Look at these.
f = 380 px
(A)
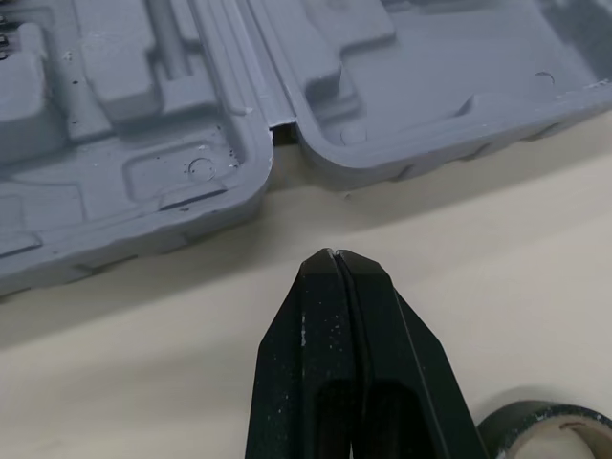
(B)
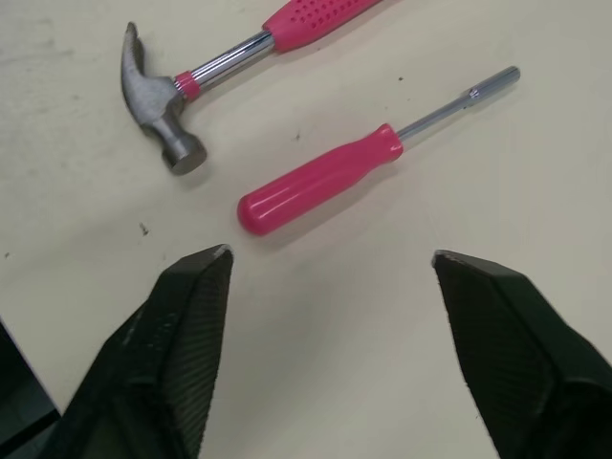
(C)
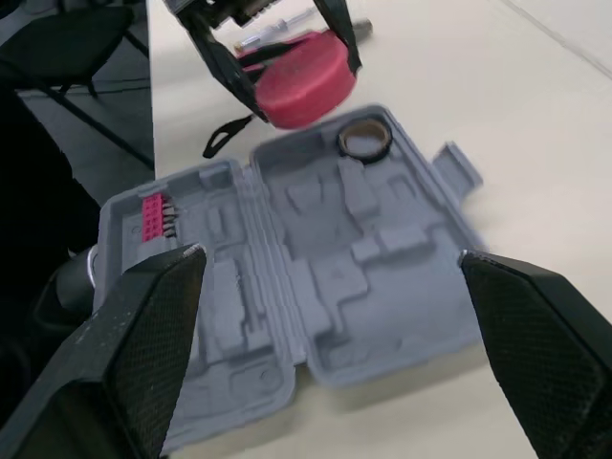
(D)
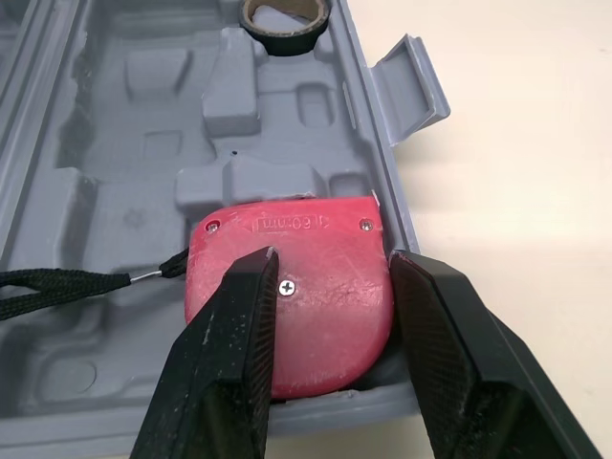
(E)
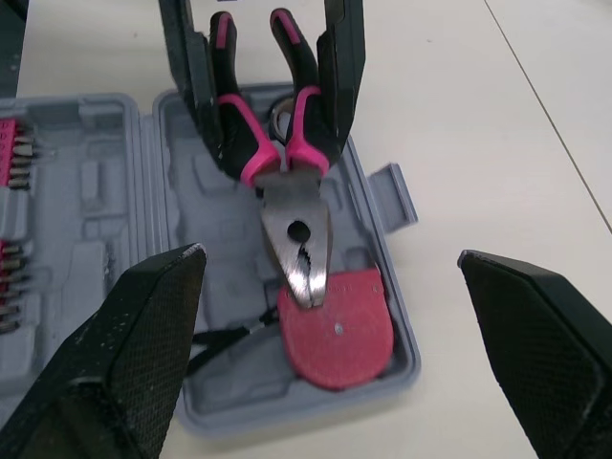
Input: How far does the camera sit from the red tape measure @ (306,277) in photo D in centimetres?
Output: Approximately 10.0 centimeters
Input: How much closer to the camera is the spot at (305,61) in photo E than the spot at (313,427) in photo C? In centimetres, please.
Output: 3.3 centimeters
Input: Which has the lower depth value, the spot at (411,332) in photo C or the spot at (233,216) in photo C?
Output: The spot at (411,332) in photo C
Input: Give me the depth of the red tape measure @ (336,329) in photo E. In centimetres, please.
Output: Approximately 18.6 centimeters
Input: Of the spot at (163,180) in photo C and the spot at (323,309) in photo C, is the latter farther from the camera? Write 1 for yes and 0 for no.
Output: 0
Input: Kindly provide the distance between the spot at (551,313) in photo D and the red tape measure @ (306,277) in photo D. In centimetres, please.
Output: Approximately 8.5 centimeters
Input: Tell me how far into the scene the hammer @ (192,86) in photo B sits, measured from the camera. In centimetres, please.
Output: Approximately 17.6 centimeters
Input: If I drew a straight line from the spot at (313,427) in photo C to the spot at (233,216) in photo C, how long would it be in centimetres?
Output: Approximately 15.4 centimeters
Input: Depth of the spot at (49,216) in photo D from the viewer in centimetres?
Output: Approximately 11.7 centimeters
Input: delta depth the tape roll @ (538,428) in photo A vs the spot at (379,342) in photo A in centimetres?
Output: Approximately 2.9 centimeters
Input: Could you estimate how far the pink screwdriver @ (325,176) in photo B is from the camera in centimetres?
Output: Approximately 17.1 centimeters
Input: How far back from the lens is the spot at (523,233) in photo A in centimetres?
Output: Approximately 11.6 centimeters
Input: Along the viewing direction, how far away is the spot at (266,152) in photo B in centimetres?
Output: Approximately 18.7 centimeters
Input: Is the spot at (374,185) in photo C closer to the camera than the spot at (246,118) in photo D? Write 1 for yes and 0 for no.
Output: 0
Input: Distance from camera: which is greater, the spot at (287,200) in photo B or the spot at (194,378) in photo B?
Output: The spot at (287,200) in photo B
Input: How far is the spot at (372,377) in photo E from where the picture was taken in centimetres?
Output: Approximately 18.2 centimeters
